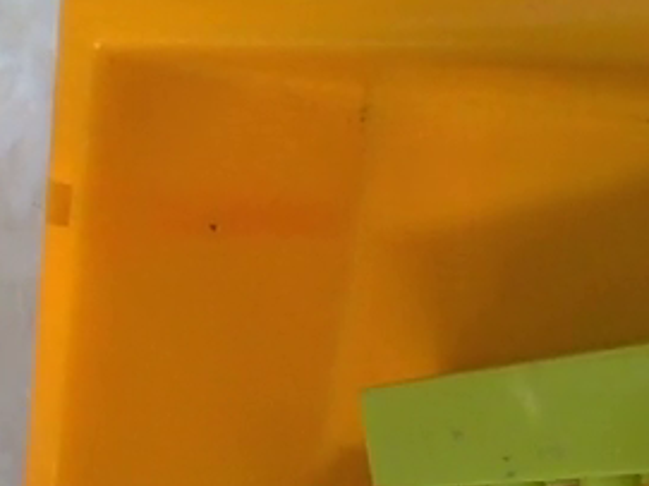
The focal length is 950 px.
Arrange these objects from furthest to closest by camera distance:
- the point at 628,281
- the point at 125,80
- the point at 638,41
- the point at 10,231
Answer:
1. the point at 10,231
2. the point at 628,281
3. the point at 125,80
4. the point at 638,41

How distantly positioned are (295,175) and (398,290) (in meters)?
0.04

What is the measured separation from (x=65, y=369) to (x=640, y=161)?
107 millimetres

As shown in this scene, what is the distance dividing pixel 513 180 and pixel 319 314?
0.160ft

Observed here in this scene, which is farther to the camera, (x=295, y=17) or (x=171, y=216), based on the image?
(x=171, y=216)

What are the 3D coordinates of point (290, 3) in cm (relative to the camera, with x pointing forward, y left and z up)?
(12.7, 0.5, 3.1)

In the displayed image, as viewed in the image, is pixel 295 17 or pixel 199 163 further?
pixel 199 163

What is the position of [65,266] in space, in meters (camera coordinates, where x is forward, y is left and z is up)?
(0.151, 0.042, -0.004)

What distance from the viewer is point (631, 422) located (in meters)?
0.14

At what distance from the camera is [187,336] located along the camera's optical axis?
172mm

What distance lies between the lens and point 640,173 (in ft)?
0.57

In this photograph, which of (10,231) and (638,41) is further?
(10,231)

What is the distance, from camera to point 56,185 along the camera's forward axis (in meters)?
0.15

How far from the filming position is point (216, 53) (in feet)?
0.45

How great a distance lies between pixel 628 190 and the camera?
0.18m

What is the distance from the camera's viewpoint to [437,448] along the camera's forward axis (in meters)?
0.16

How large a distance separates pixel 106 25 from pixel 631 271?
0.330 ft

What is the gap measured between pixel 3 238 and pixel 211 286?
0.450ft

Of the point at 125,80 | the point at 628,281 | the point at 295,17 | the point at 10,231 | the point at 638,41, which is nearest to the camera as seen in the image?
the point at 638,41

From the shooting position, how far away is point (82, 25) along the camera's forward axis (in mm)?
148

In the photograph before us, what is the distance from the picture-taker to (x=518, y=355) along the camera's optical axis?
18.7 cm

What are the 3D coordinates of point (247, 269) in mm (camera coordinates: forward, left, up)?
(183, 15, -5)

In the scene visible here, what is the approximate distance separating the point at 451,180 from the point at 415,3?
0.274 ft
